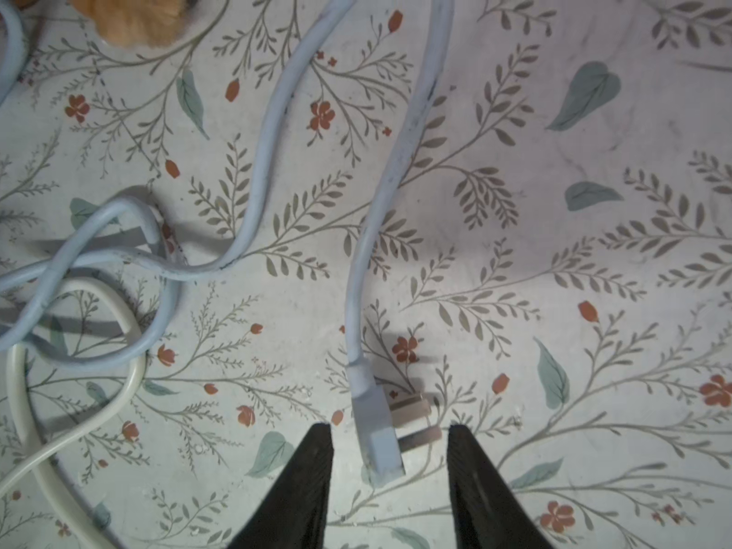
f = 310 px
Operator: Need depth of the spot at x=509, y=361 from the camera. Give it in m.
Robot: The spot at x=509, y=361 sits about 0.144 m away.
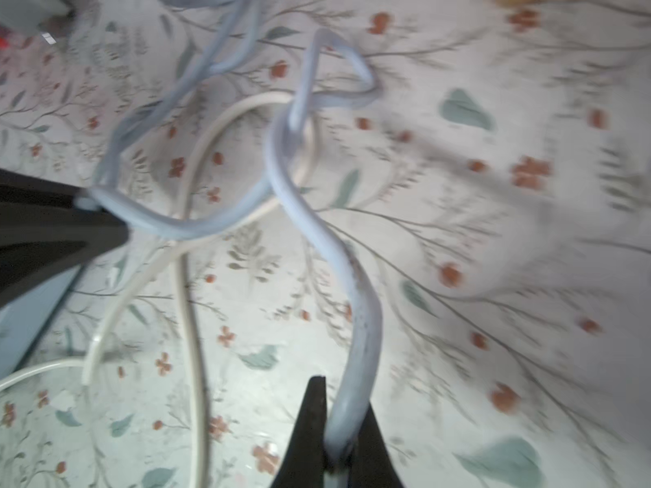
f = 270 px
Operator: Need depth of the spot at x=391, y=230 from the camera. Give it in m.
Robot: The spot at x=391, y=230 sits about 0.153 m away.
